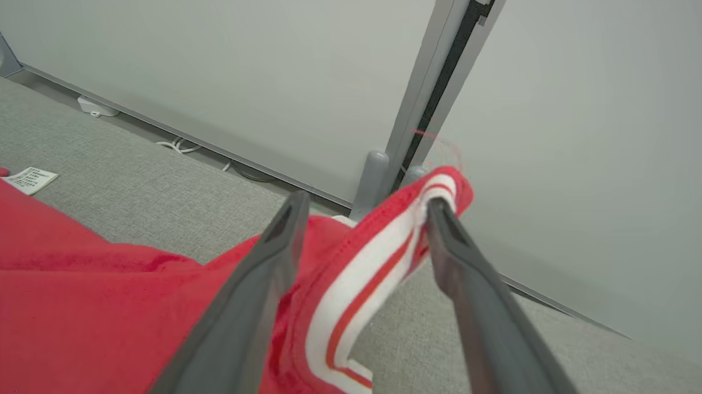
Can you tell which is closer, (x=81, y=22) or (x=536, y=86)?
(x=536, y=86)

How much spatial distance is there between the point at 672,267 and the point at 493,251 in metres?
0.271

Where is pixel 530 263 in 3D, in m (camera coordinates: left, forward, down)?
(-0.332, 0.550, 0.123)

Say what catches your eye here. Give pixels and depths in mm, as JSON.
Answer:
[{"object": "grey post", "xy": [433, 75], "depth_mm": 391}]

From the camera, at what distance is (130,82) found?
604 mm

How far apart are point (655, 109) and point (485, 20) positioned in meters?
0.222

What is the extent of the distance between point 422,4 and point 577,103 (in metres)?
0.221

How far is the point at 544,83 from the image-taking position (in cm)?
34.4

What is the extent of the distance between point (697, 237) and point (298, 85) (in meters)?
0.633

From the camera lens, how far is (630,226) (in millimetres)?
424

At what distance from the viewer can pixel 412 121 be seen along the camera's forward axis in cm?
44.8

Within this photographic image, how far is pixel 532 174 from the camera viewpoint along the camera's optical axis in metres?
0.430

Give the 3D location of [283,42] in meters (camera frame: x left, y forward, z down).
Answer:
(0.096, 0.432, -0.221)

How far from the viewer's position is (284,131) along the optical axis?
547 millimetres

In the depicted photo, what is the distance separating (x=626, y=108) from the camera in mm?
327

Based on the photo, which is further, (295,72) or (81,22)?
(81,22)

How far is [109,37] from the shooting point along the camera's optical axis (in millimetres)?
544

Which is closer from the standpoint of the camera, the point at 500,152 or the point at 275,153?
the point at 500,152
